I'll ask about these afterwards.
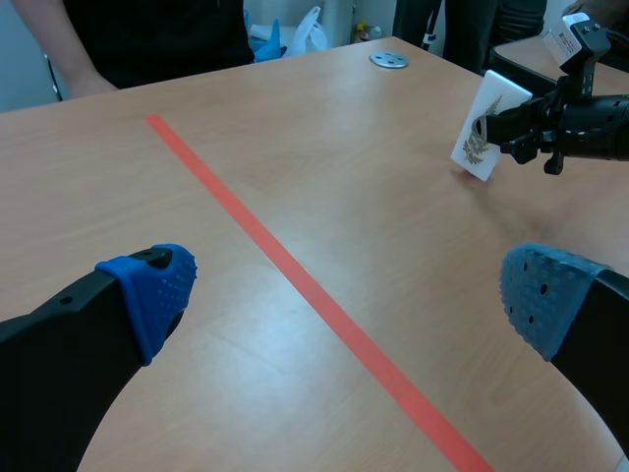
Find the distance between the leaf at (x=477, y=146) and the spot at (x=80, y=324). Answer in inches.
Approximately 18.7 inches
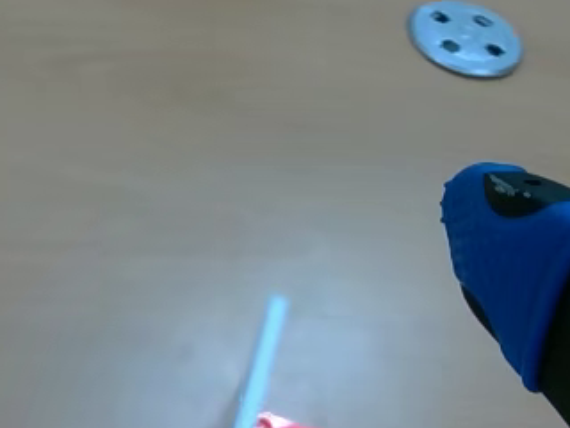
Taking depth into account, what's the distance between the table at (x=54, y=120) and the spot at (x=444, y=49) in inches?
Approximately 10.1 inches
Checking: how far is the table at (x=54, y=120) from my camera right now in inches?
Approximately 14.7 inches
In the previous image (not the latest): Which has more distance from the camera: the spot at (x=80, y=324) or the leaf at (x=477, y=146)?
The leaf at (x=477, y=146)
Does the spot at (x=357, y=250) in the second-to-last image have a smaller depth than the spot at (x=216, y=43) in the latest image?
Yes
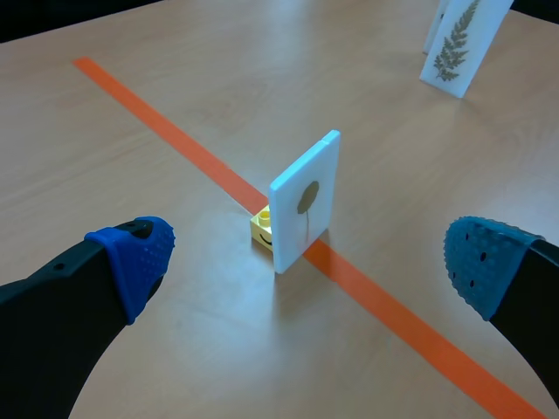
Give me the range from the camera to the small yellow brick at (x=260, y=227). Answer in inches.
Approximately 9.0 inches
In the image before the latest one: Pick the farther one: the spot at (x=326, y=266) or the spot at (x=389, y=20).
The spot at (x=389, y=20)
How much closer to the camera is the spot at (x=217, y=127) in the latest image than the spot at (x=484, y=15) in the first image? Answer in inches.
43.1 inches
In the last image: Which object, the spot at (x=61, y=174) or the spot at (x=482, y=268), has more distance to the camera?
The spot at (x=61, y=174)
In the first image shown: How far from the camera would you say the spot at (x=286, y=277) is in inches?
Approximately 13.4 inches
